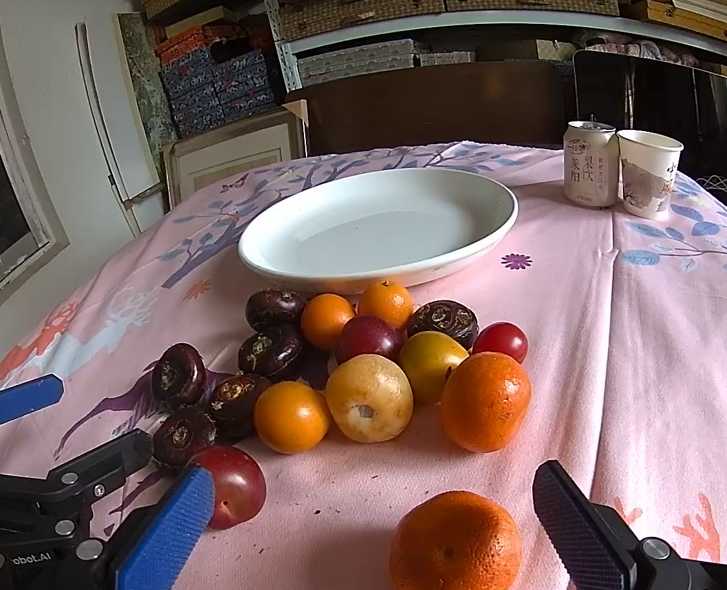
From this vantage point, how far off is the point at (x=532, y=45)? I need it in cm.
99.4 cm
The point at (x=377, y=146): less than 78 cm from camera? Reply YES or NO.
NO
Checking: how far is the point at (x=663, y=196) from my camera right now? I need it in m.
0.319 m
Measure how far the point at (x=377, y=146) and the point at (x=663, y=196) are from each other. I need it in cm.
105.6 cm
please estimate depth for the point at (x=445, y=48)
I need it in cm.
114.8 cm
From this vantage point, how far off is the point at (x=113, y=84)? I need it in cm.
119.2 cm
